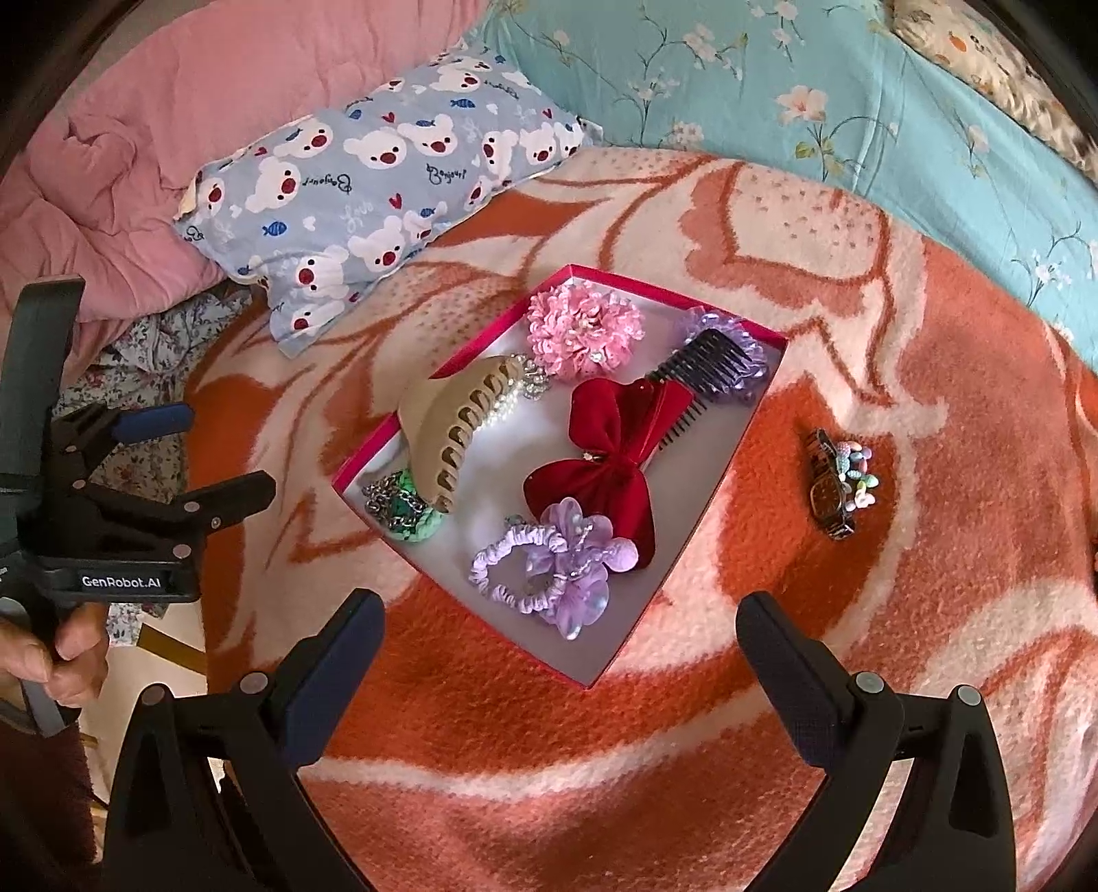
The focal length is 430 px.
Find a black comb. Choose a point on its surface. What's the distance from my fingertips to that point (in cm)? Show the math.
Where the fingertips would meet: at (560, 588), depth ≈ 12.9 cm
Black comb: at (711, 364), depth ≈ 27.3 cm
Forward = object depth − fingertip depth = 27.3 − 12.9 = 14.4 cm
Right of the fingertips ≈ 10.5 cm
Down from the fingertips ≈ -11.1 cm
Total distance = √(forward² + right² + down²) = √(14.4² + 10.5² + (-11.1)²) = 21.0 cm
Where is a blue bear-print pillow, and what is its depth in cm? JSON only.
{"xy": [318, 208], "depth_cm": 34.5}
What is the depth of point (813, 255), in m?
0.35
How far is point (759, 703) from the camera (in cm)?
18.2
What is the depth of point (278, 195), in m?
0.32
